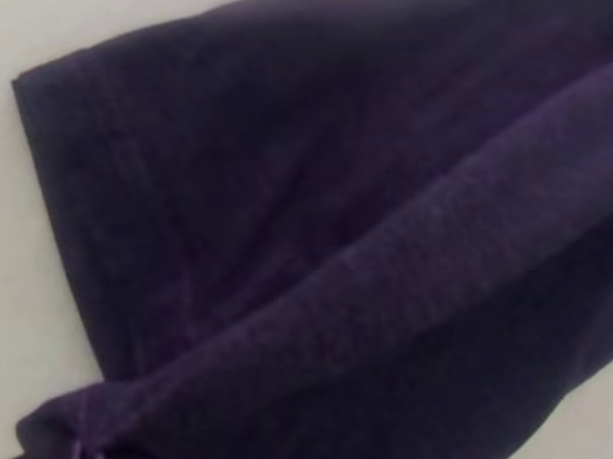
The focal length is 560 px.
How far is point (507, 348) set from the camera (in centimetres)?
21.4

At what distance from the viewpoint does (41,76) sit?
171 mm

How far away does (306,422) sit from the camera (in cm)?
18.8

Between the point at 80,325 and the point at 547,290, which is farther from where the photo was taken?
the point at 547,290

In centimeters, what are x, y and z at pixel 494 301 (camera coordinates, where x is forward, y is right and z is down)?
(20.8, 7.5, 2.4)

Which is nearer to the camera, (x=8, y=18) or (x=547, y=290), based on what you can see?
(x=8, y=18)

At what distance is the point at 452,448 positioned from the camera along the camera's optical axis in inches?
8.25

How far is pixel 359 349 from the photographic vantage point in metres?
0.188

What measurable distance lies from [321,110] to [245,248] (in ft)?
0.181

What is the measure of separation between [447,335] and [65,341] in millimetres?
141

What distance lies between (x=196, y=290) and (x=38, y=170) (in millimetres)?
69

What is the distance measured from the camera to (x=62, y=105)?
0.566 ft

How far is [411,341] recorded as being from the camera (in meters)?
0.197

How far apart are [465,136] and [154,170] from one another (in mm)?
116

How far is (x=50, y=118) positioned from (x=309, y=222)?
3.71 inches

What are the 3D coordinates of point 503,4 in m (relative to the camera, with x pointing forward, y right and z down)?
(0.214, 0.091, -0.093)

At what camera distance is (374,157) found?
19.8 cm

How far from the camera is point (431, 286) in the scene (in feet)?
0.640

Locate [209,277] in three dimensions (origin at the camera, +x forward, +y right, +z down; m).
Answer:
(0.183, -0.032, 0.016)

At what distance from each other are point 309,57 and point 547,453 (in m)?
0.203

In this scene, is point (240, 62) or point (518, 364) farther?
point (518, 364)
